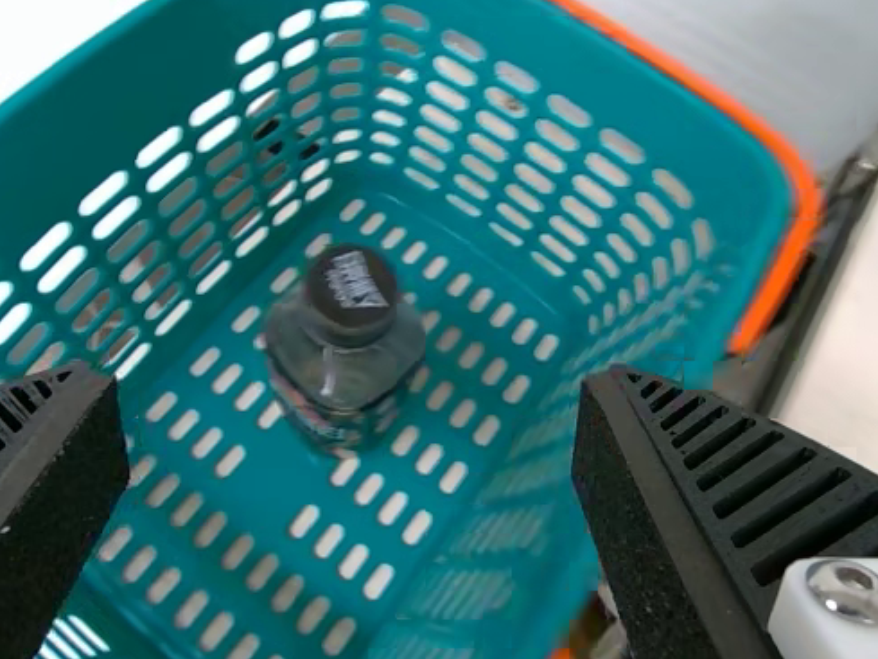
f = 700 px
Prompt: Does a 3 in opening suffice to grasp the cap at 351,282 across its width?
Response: yes

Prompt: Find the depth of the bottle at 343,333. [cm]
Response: Maybe 27.2 cm.

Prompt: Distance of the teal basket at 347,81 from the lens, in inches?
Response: It's roughly 16.3 in from the lens.

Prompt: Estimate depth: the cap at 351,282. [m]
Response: Somewhere near 0.278 m.

